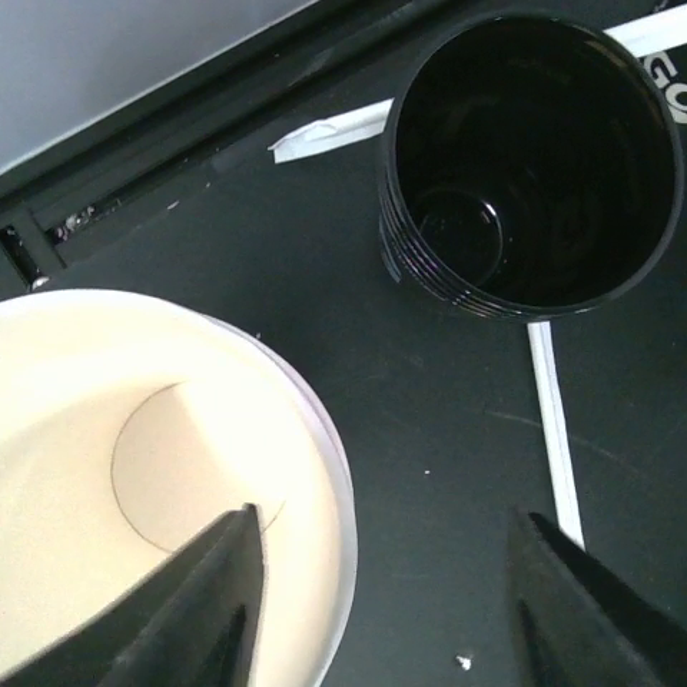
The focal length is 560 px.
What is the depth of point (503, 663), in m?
0.26
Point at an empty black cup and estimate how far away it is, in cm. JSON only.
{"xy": [530, 158], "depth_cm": 21.5}
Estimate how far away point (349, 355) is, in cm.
25.8
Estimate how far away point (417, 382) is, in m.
0.26
